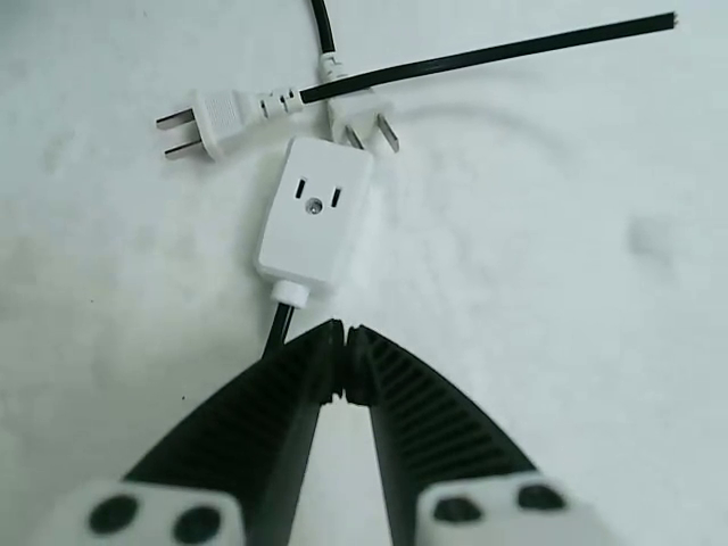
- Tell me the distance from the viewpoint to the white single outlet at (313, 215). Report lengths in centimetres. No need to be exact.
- Roughly 16 centimetres from the viewpoint.
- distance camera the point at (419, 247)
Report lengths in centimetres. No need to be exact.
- It's about 18 centimetres away.
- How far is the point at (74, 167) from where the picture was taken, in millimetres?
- Maybe 187 millimetres.
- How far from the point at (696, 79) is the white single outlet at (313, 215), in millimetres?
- roughly 166 millimetres
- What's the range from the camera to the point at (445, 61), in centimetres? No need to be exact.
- 19 centimetres, roughly.
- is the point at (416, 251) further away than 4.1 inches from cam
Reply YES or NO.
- YES.
